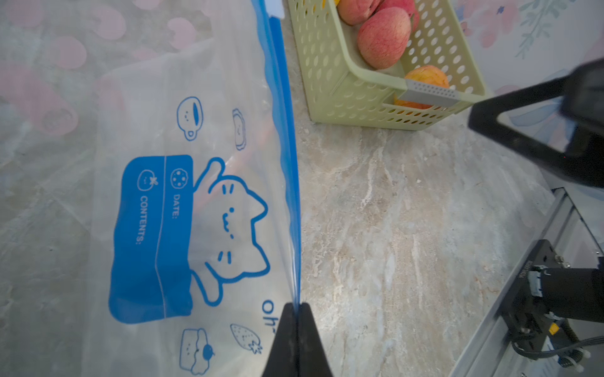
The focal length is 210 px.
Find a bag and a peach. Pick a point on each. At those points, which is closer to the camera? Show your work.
Bag: pixel (193, 271), depth ~ 15.9 cm
Peach: pixel (382, 38), depth ~ 26.6 cm
Compare the depths: 15.9 < 26.6
Closer to the camera: bag
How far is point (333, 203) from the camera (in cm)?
22.5
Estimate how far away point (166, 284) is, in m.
0.151
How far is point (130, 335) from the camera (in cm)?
13.8
